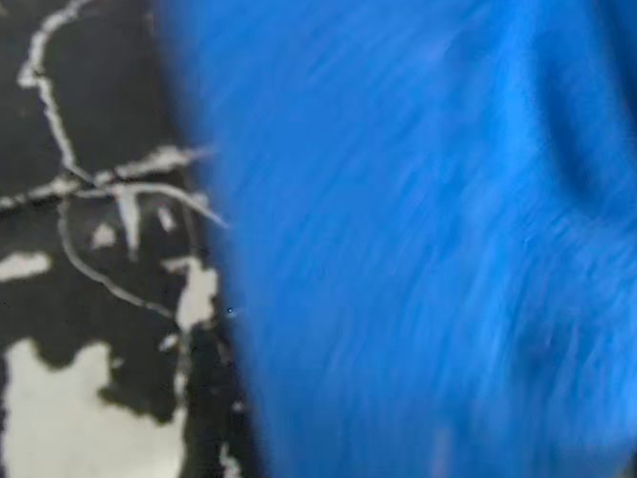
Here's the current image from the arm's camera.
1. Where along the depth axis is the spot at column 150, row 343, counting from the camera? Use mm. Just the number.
106
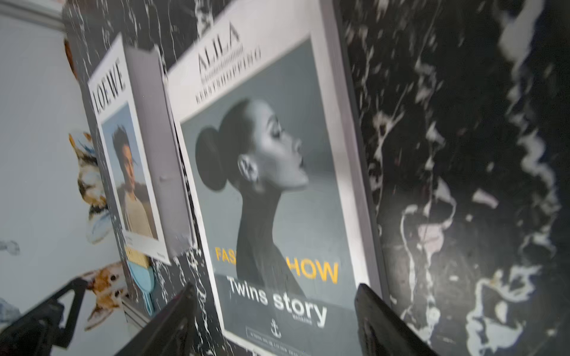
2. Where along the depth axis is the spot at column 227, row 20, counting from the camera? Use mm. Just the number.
157
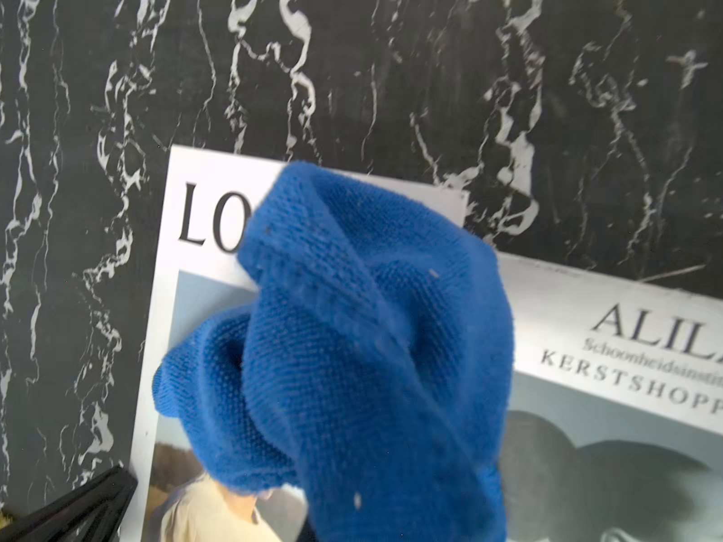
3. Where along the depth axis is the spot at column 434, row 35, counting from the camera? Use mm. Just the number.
178
